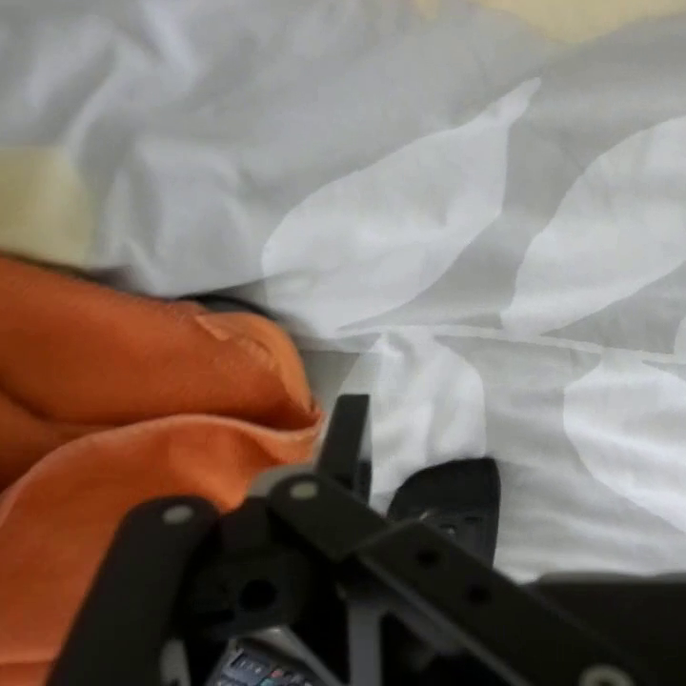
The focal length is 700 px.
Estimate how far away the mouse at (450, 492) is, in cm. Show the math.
Actual span ≈ 5.6 cm
Edge pixels: (412, 474), (498, 516)
Apparent span = sqrt((498 - 412)^2 + (516 - 474)^2) = 96 px
Depth = focal length * actual span / apparent span = 700 * 5.6 / 96 = 40.8 cm
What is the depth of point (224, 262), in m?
0.319
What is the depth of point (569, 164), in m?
0.336
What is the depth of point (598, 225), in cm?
35.5
